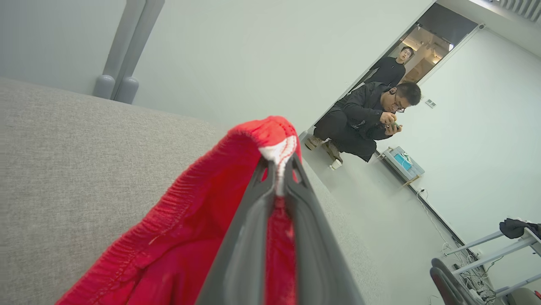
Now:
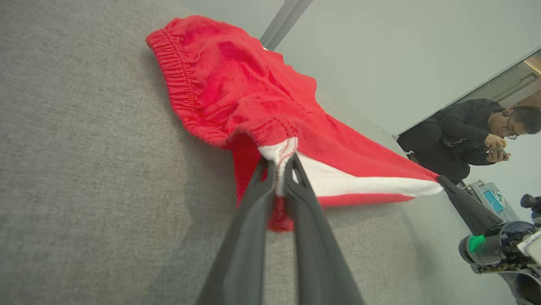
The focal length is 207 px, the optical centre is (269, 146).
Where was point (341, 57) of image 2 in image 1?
[223, 68]
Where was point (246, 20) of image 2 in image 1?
[80, 42]
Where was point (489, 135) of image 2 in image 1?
[383, 113]
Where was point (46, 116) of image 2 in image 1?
out of view
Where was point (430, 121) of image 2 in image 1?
[335, 110]
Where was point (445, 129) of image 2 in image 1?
[348, 115]
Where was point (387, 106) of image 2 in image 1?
[289, 106]
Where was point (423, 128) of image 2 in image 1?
[331, 117]
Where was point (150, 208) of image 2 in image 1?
out of view
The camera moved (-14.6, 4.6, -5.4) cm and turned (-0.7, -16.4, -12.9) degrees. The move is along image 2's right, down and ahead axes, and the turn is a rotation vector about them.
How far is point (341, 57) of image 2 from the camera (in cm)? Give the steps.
Match in image 1: (223, 68)
Lens distortion: small
Corrected for the turn = (223, 68) rotated by (0.7, 16.4, 12.9) degrees = (301, 64)
Parallax in x = 301 - 341 = -40 px
Pixels from centre = 301 - 269 = 32 px
Depth = (focal length · move right - pixels from centre · move ahead) / parallax = (207 · (-14.6) - 32 · (-5.4)) / (-40) = (-3022.2 - (-172.8)) / (-40) = -2849.4 / (-40) = 71.2 cm
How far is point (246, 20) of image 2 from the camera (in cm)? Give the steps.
Match in image 1: (80, 42)
Lens distortion: too large to triangulate
Depth ≈ 55.3 cm
